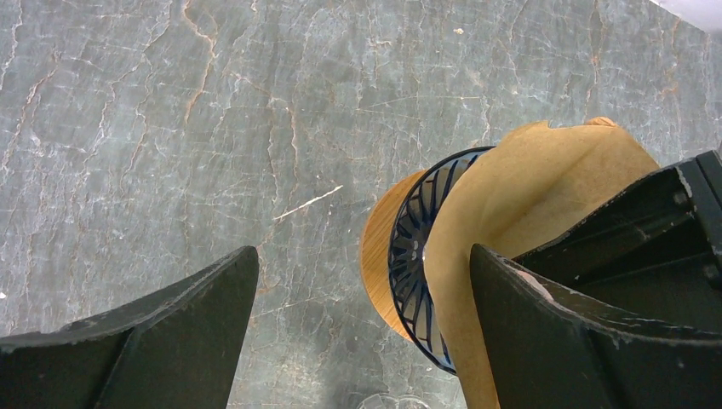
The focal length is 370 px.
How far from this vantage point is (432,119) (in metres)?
0.361

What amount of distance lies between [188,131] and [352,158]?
147 millimetres

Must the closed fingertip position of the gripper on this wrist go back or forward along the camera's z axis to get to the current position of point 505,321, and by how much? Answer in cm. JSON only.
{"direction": "back", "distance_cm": 4.1}

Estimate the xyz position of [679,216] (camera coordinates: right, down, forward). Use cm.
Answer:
(9.3, 0.3, 10.8)

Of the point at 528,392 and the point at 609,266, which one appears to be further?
the point at 609,266

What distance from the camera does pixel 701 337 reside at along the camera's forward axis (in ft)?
0.180

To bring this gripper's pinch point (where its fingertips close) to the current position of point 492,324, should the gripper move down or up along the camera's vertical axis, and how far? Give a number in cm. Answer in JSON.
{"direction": "down", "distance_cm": 2.0}

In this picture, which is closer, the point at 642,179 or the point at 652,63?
the point at 642,179

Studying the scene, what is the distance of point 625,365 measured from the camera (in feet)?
0.193

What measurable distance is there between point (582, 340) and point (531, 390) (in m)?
0.030

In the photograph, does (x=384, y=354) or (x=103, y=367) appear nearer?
(x=103, y=367)

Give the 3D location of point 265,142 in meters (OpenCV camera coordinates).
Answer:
(-0.092, -0.057, 0.334)

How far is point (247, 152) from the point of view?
33.0 centimetres

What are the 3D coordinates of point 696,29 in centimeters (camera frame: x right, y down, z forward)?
(38.2, -20.4, 42.3)

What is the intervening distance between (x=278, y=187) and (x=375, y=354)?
0.175 meters

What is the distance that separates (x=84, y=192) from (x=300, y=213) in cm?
18.0

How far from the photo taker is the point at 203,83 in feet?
1.080

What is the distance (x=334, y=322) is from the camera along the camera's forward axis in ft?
1.082

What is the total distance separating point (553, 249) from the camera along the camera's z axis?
0.144m

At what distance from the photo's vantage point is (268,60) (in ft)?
1.117

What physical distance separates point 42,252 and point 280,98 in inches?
9.20

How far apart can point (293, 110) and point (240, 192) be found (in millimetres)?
90

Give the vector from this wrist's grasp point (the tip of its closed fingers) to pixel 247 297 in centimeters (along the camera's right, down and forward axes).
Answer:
(-4.2, 1.5, -1.5)

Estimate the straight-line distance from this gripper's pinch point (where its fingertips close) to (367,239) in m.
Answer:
0.048

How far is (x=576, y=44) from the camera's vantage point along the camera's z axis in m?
0.395

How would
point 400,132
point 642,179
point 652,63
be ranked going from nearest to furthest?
point 642,179 → point 400,132 → point 652,63

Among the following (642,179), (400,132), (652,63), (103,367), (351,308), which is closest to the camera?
(103,367)
